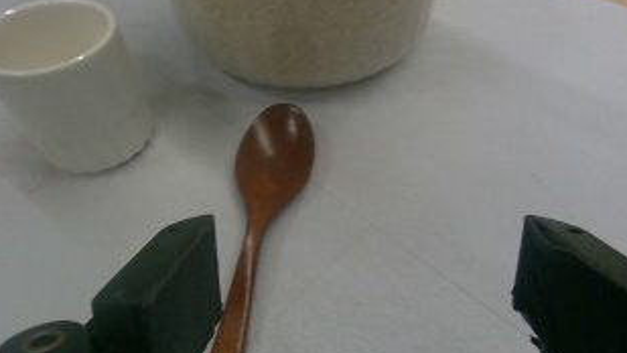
Operator: To keep the cup in view, which half of the photo should you cover, the right or left? Answer in JSON.
Robot: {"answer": "right"}
Operator: Would the cup get closer to the centre if the camera's view shifted left? Answer in JSON.
Robot: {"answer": "yes"}
